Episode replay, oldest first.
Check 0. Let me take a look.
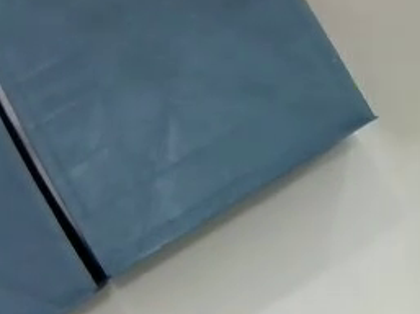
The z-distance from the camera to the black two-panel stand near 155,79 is 397 mm.
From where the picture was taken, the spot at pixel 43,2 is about 395 mm away.
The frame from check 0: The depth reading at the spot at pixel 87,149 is 385 mm.
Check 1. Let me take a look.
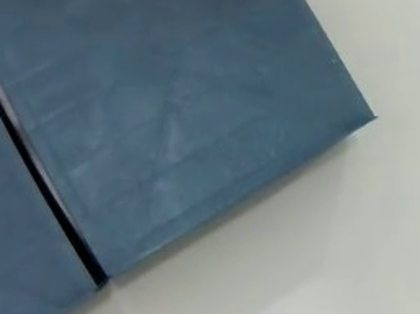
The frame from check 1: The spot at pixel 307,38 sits 413 mm from the camera.
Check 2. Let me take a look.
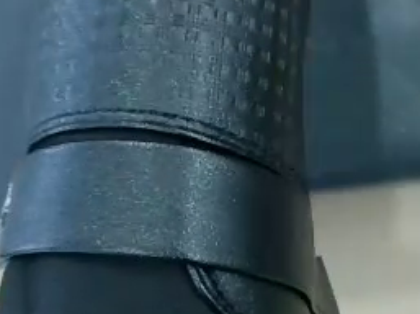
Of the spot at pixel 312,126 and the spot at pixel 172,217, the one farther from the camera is the spot at pixel 312,126.
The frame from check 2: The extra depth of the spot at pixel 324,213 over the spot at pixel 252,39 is 249 mm.
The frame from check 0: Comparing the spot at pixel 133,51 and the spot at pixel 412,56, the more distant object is the spot at pixel 412,56.
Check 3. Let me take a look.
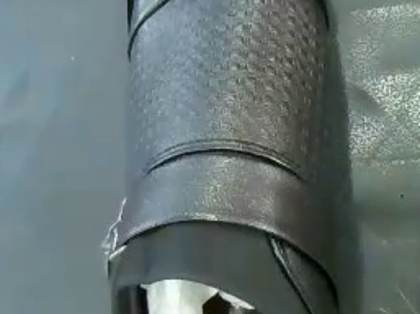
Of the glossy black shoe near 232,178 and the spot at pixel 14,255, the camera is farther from the spot at pixel 14,255.
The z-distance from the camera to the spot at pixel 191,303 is 201 mm.
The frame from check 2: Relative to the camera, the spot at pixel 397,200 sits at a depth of 355 mm.
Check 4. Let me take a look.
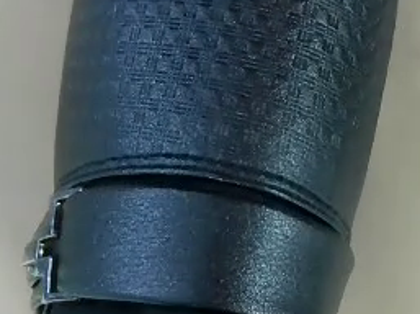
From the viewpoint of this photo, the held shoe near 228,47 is 105 mm away.
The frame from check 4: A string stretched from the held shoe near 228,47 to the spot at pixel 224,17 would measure 6 mm.
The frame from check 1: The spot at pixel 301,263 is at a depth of 433 mm.
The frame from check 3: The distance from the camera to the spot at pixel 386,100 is 236 mm.
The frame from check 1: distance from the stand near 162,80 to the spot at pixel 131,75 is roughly 21 mm
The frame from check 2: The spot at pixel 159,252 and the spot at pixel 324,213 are 282 mm apart.
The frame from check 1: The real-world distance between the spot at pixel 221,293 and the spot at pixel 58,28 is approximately 221 mm.
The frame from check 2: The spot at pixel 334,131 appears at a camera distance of 308 mm.
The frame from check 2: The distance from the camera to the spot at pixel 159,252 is 103 mm.
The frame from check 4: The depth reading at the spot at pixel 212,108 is 103 mm.
